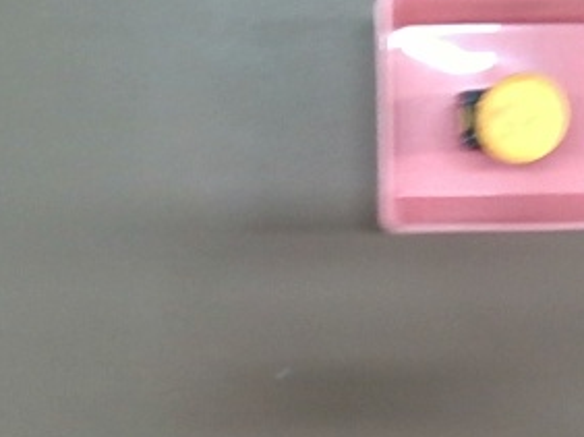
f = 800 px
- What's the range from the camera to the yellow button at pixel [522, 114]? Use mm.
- 355 mm.
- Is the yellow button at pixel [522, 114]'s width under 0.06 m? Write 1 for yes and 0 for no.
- 1
